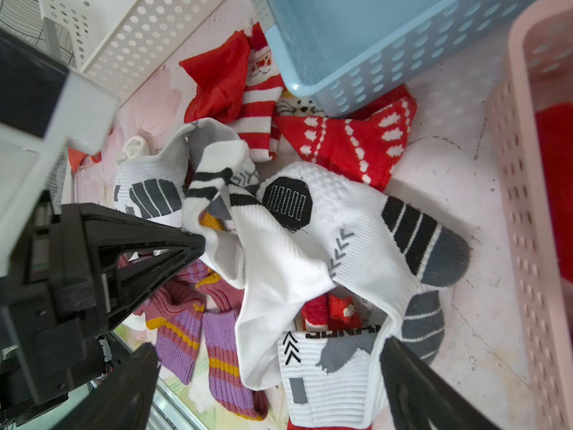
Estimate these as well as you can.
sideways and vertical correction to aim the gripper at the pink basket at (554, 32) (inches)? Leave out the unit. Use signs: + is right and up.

[6.0, 4.3]

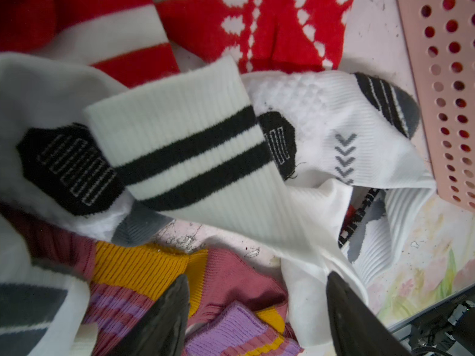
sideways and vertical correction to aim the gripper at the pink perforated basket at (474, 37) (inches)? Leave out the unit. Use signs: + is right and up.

[5.8, 4.0]

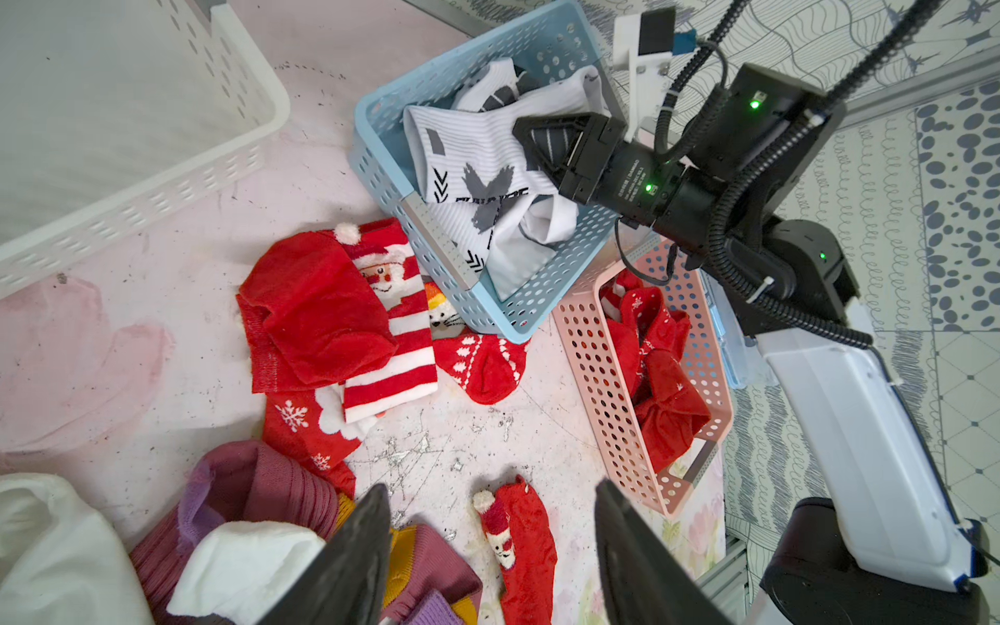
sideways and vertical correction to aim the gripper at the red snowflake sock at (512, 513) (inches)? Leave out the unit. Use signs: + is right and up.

[0.8, -10.5]

